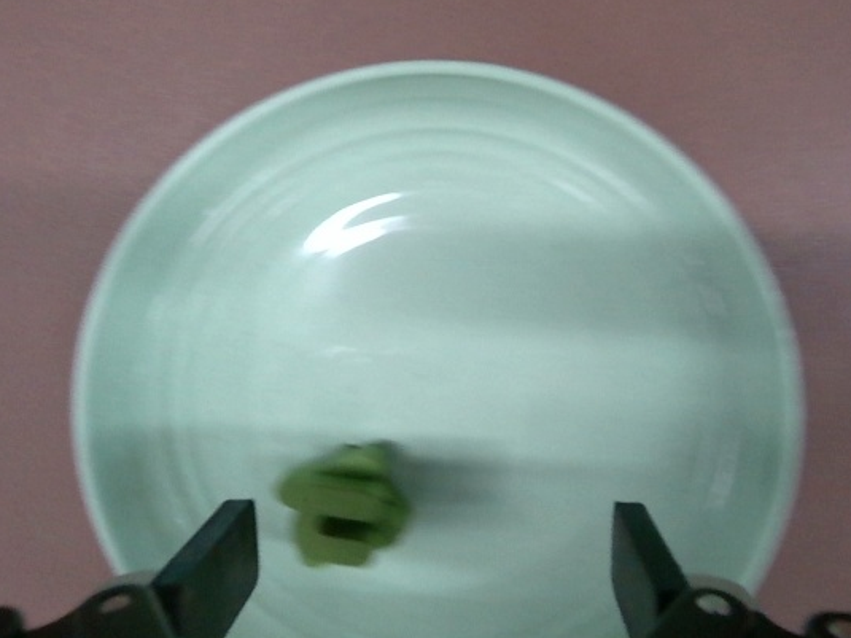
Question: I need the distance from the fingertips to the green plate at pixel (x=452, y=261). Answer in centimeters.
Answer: 7.8 cm

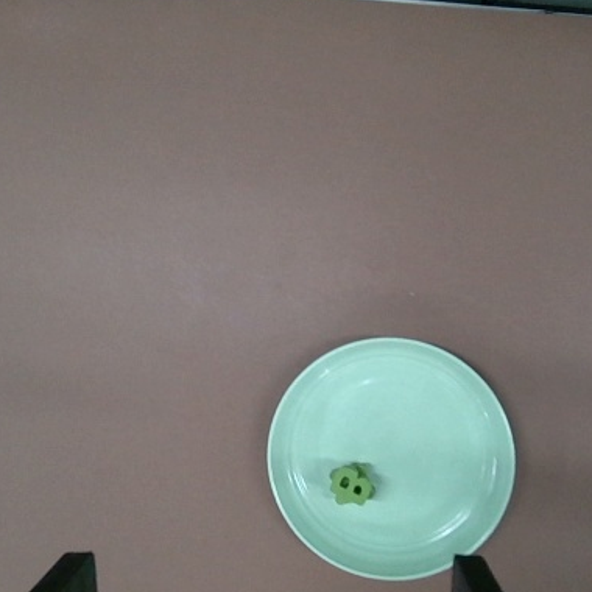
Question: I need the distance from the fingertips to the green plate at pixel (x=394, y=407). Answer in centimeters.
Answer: 35.4 cm

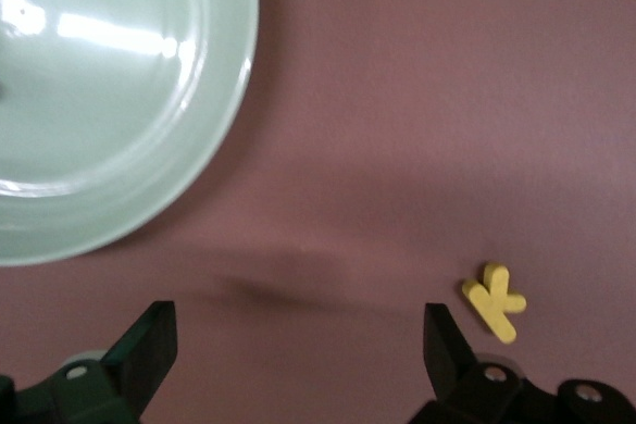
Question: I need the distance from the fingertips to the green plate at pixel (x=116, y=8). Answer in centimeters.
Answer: 14.9 cm

